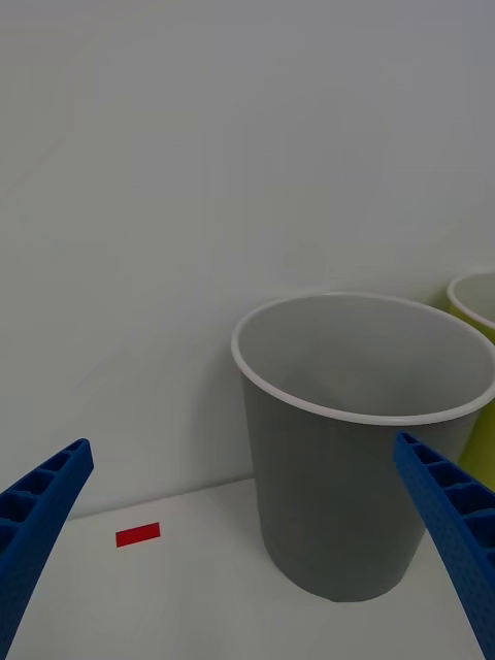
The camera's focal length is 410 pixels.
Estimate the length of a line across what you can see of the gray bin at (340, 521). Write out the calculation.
True size: about 26.9 cm
Edges: (354, 294), (400, 577)
Size in pixels = sqrt((400 - 354)^2 + (577 - 294)^2) = 287 px
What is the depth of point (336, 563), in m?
0.337
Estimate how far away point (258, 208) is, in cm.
36.8
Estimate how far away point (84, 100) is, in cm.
29.7
